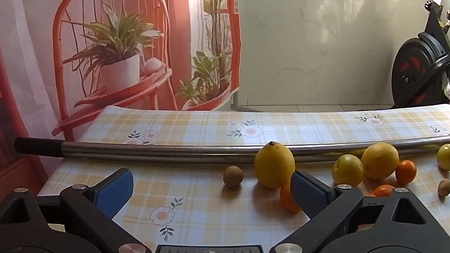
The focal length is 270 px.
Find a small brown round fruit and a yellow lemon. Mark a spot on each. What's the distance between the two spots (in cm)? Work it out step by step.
Small brown round fruit: pixel (233, 176), depth: about 34.4 cm
Yellow lemon: pixel (275, 166), depth: about 31.9 cm
Offset across the image: about 5.3 cm
Depth offset = 34.4 - 31.9 = 2.5 cm
Straight-line distance = sqrt(offset across the image^2 + depth offset^2) = sqrt(5.3^2 + 2.5^2) = 5.9 cm
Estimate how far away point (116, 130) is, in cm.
49.1
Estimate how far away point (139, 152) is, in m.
0.393
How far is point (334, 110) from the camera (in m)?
1.475
